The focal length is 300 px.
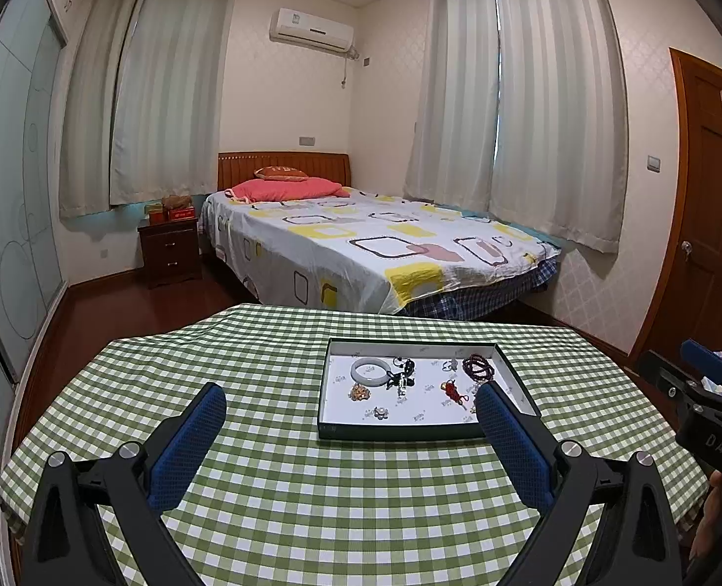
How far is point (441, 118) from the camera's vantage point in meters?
1.991

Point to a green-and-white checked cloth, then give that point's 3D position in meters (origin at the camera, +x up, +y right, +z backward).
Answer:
[303, 500], at (-0.235, -0.064, -0.282)

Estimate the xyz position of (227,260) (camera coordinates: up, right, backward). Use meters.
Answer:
(0.210, -0.856, -1.821)

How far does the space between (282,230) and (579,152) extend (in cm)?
171.2

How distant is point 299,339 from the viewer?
62.4 cm

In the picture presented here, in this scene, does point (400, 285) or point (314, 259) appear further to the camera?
point (314, 259)

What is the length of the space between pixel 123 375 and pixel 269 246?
2.989ft

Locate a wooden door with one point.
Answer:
[707, 219]

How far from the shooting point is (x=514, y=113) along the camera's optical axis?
1.534 metres

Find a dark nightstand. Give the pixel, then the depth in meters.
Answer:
(170, 251), 1.887 meters

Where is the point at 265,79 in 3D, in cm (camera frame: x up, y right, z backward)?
(195.2, -84.8, -216.8)

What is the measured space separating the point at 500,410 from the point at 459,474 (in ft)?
1.025

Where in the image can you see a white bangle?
[370, 370]

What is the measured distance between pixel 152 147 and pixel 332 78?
1.886m

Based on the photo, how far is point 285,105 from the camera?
240.3cm

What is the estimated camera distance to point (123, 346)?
0.486 meters

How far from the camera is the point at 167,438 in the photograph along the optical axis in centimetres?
7.1

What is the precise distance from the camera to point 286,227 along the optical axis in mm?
1213

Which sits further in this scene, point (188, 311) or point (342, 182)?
point (342, 182)

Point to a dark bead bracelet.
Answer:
[479,367]

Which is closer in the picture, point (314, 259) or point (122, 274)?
point (314, 259)

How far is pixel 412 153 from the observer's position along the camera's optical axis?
229.0 cm

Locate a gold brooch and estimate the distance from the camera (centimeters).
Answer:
[359, 393], 45.6 centimeters
